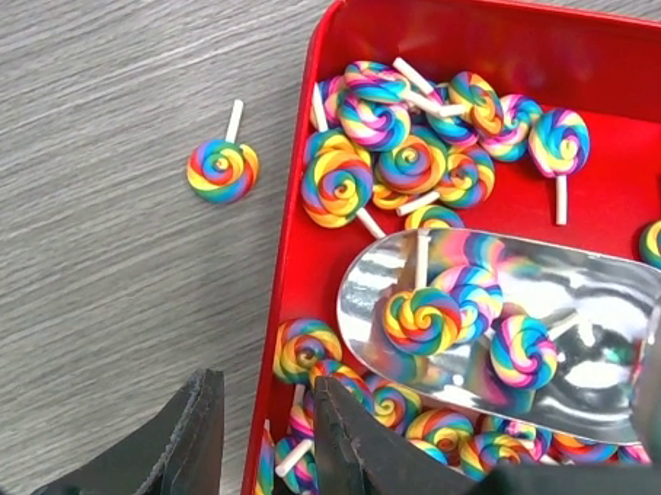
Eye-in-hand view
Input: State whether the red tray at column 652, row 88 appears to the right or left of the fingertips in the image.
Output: right
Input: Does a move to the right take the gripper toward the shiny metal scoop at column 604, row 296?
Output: yes
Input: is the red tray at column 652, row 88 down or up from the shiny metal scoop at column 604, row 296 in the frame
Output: up
